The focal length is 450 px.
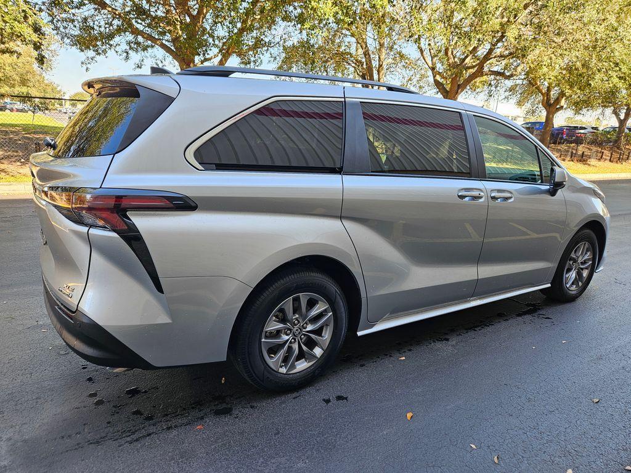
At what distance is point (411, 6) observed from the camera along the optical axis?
535 inches

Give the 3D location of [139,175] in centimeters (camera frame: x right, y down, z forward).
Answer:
(-85, -29, 219)

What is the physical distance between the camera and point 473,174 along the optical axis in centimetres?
347

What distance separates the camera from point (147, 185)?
2.17 m

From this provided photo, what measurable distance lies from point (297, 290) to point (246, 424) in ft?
2.60

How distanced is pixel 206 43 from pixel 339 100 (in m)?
12.4

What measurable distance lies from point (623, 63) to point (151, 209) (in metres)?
21.5

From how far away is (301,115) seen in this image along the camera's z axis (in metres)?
2.72

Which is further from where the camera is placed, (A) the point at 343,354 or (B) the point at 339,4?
(B) the point at 339,4

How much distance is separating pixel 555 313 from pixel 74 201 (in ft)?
13.9

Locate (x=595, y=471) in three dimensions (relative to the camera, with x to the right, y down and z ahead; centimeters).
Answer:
(142, 119, 229)

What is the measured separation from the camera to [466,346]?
3.60 metres

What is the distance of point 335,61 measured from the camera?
1723cm

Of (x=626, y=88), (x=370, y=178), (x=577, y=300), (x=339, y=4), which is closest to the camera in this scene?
(x=370, y=178)

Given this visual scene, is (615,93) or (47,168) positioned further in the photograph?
(615,93)

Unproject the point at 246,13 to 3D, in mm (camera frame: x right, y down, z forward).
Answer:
(-1922, -6177, 12570)

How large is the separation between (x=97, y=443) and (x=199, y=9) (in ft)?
47.5

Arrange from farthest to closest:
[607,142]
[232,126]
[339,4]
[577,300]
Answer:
1. [607,142]
2. [339,4]
3. [577,300]
4. [232,126]

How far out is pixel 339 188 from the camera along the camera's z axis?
2.72m

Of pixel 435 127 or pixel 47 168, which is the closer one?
pixel 47 168

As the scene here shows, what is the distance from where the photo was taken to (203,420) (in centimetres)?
252

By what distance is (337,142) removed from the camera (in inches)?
111

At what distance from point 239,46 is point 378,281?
43.1 ft
